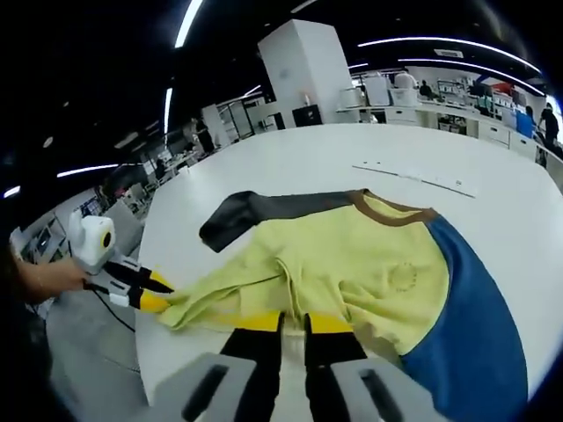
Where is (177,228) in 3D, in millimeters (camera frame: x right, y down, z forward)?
(-307, 7, 438)

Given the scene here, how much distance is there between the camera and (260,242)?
257 millimetres

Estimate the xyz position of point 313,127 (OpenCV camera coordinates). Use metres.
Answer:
(0.161, -0.682, 1.150)

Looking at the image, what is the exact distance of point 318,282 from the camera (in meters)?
0.18

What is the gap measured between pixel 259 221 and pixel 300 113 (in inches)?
99.59

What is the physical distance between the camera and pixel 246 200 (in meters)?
0.39

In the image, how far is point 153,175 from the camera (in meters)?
4.32

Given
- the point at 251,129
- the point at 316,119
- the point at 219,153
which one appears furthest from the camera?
the point at 251,129

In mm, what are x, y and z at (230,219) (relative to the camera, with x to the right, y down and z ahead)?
(-118, -12, 357)

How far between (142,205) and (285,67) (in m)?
4.75

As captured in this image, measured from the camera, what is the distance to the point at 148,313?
0.21 metres

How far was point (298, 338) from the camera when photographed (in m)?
0.15

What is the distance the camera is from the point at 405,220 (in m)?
0.23

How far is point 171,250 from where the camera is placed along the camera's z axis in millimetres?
354

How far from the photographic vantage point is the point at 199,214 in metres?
0.46

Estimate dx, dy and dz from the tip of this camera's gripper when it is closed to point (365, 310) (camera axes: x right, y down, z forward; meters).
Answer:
(0.057, 0.022, 0.018)

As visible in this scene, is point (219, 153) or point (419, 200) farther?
point (219, 153)

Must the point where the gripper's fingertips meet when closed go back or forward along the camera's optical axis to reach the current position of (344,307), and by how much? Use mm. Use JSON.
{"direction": "forward", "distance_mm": 26}

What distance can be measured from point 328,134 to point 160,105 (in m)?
5.35

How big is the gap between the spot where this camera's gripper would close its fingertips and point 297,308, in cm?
3.6

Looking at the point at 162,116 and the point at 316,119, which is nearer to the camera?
the point at 316,119

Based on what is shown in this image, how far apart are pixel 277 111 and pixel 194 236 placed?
312.1 centimetres

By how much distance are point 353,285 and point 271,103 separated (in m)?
3.46

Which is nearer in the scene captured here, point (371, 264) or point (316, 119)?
point (371, 264)

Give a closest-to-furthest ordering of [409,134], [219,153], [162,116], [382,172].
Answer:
[382,172], [409,134], [219,153], [162,116]

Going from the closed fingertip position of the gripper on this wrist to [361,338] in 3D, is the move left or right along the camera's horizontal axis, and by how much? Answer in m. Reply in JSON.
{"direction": "right", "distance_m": 0.052}

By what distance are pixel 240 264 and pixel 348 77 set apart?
3.34m
